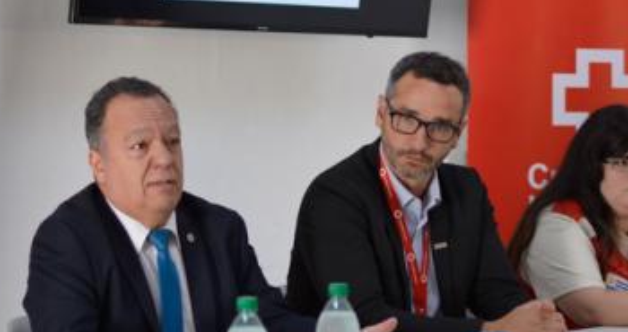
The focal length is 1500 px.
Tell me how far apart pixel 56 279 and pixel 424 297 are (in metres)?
1.05

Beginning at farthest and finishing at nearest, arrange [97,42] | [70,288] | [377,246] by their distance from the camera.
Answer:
[97,42] → [377,246] → [70,288]

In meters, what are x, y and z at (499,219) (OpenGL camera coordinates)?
(0.62, -0.18, -5.01)

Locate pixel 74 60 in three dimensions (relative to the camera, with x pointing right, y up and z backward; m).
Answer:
(-0.69, 0.31, -4.33)

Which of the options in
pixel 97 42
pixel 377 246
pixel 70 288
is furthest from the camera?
pixel 97 42

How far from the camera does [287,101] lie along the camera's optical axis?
4.80 m

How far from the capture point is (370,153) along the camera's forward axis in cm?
366

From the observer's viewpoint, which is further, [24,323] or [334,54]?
[334,54]

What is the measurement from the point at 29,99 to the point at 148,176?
1.36 meters

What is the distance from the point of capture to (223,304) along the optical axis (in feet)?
10.2

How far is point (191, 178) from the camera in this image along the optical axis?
4573 mm

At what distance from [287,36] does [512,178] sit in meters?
0.90

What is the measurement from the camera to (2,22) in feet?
13.7

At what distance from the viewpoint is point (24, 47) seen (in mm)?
4226

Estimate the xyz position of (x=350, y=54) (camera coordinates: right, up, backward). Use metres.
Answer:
(0.12, 0.37, -4.94)

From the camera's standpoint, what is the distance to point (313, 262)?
353 cm

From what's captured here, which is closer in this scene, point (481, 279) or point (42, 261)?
point (42, 261)

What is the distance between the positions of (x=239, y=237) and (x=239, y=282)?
10 cm

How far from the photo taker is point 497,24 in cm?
501

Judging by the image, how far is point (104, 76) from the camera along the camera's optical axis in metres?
4.39

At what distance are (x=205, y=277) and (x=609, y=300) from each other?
1.15 metres

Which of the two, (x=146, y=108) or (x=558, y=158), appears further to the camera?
(x=558, y=158)

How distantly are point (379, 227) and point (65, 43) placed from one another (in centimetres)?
126
